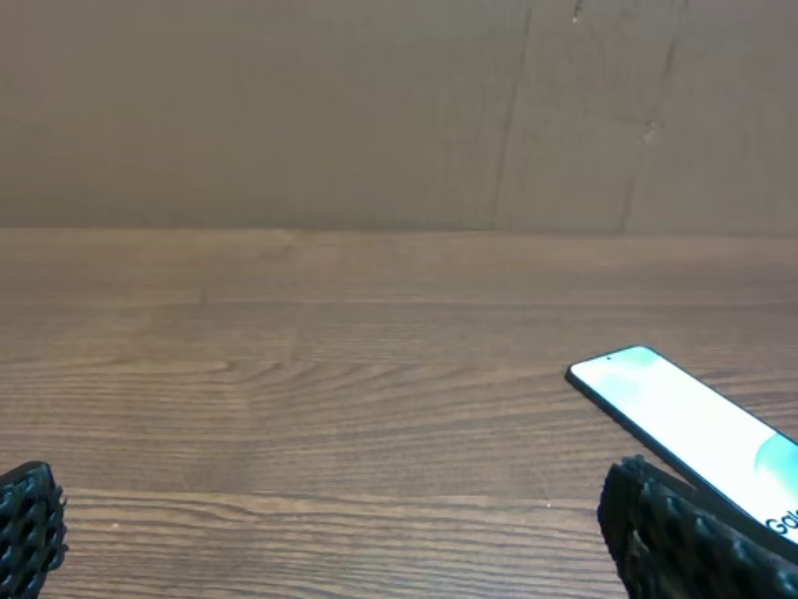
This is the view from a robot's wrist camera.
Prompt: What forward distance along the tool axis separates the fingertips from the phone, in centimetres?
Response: 17 cm.

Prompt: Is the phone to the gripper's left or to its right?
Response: Right.

